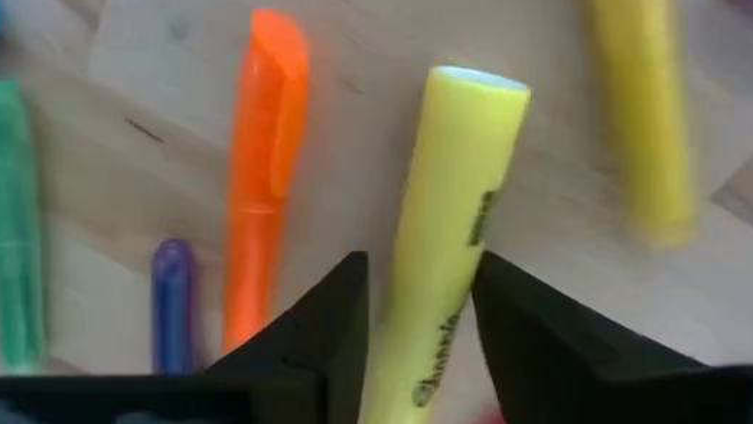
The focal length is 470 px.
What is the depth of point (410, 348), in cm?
9.5
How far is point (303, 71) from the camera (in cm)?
9.1
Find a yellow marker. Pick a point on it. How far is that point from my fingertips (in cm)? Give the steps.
Where the fingertips would meet: at (431, 276), depth ≈ 10.9 cm
Yellow marker: at (476, 103), depth ≈ 7.6 cm
Forward = object depth - fingertip depth = 7.6 - 10.9 = -3.3 cm
Right of the fingertips ≈ 0.4 cm
Down from the fingertips ≈ -3.4 cm
Total distance = √(forward² + right² + down²) = √((-3.3)² + 0.4² + (-3.4)²) = 4.8 cm
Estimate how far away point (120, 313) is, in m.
0.122
